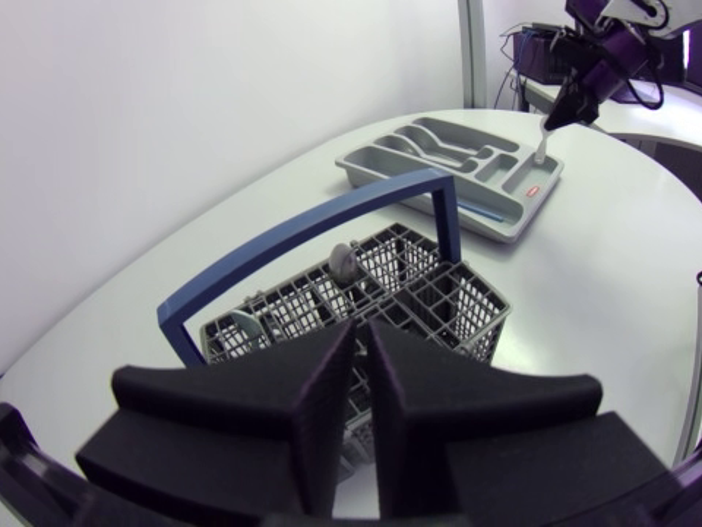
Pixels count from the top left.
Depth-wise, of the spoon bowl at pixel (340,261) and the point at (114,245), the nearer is the spoon bowl at pixel (340,261).
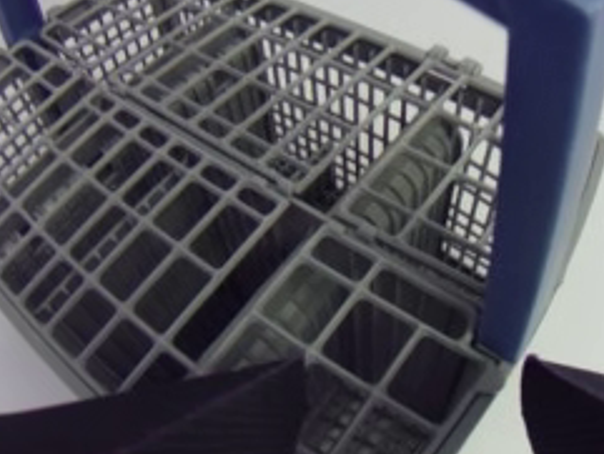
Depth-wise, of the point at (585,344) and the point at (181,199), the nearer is the point at (181,199).
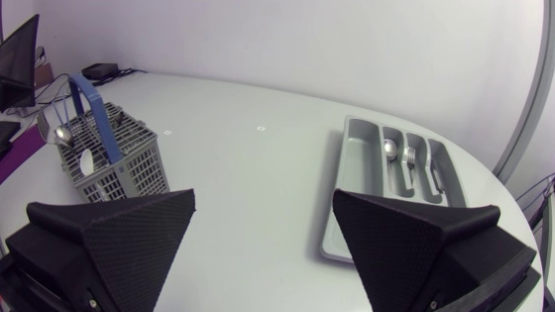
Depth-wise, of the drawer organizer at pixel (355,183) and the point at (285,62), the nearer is the drawer organizer at pixel (355,183).
